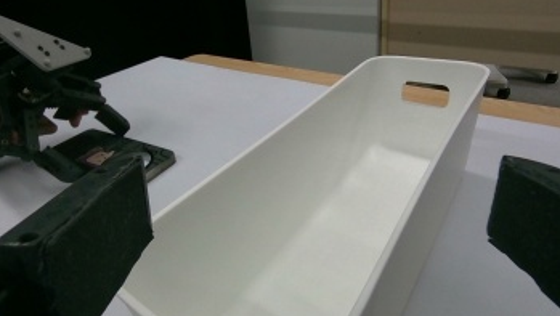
the empty bin at [268, 145] depth value - 21 cm
distance camera to the point at [357, 13] - 150 cm
the point at [69, 55] camera distance - 34 cm
range to the point at [267, 81] - 56 cm
